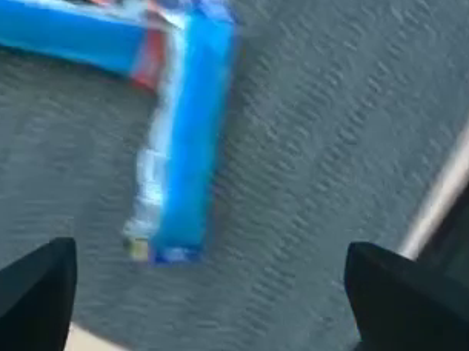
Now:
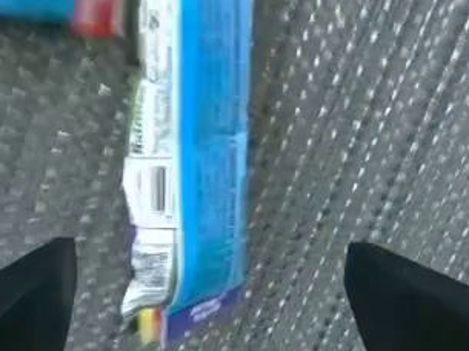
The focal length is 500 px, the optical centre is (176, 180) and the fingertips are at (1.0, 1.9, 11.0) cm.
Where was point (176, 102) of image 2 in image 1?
[174, 125]
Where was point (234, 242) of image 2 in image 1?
[201, 207]
